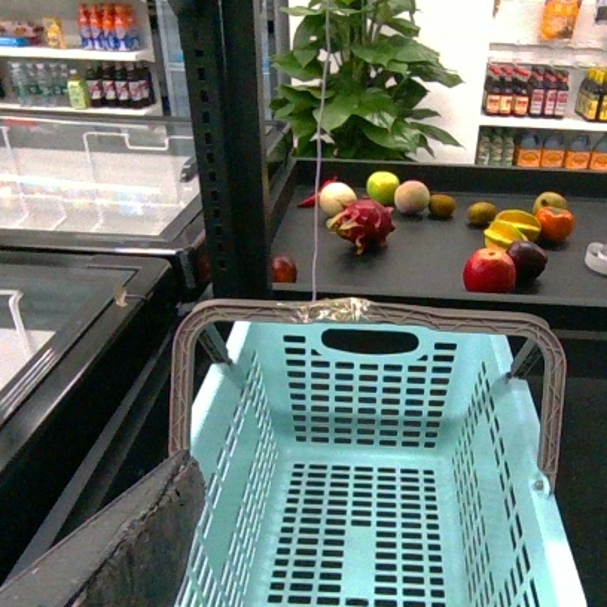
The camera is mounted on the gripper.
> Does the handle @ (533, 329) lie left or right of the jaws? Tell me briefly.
Right for the handle @ (533, 329).
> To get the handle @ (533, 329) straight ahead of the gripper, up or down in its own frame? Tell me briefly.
Shift down.
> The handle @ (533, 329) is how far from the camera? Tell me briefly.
About 431 mm.
